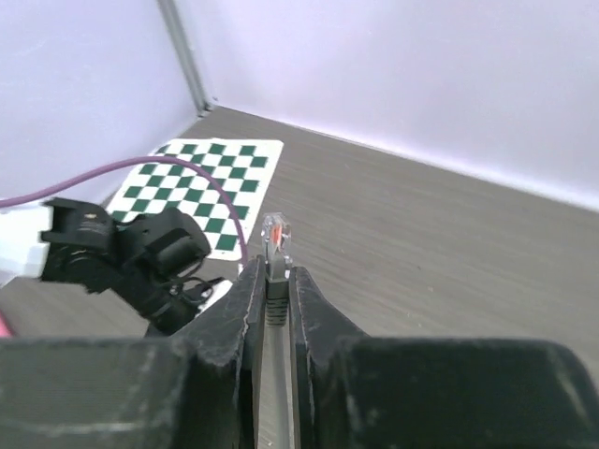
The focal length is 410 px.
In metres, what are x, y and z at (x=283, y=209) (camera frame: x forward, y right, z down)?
(0.770, -0.032, -0.029)

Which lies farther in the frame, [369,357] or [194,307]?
[194,307]

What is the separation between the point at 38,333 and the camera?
655 mm

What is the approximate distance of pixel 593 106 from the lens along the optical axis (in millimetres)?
593

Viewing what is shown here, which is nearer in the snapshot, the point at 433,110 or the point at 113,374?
the point at 113,374

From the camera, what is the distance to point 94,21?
2.574 feet

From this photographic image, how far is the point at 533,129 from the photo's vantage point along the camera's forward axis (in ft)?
2.178

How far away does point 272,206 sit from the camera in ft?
2.553

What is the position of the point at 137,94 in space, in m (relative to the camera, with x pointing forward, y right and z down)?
(0.926, -0.378, -0.302)

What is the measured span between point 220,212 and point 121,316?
0.259 meters

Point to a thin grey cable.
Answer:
(275, 374)

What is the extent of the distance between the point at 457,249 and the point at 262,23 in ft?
1.891

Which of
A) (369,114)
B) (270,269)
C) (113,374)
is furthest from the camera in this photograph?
(369,114)

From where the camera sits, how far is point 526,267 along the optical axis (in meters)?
0.626

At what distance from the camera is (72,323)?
65.9 centimetres

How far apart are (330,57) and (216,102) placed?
1.343ft

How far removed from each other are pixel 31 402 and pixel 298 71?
2.913 feet

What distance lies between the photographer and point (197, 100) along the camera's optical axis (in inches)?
42.43
